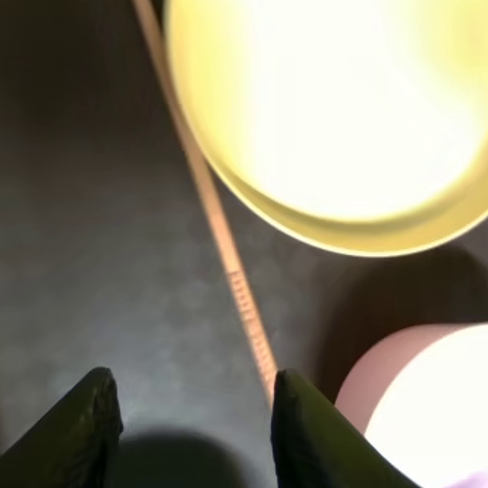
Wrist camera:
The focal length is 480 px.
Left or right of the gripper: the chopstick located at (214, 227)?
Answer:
Right.
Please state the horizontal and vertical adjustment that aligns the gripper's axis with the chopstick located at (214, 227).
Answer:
1.2cm right, then 2.1cm down.
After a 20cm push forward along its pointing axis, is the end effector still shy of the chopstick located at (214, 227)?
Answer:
No.
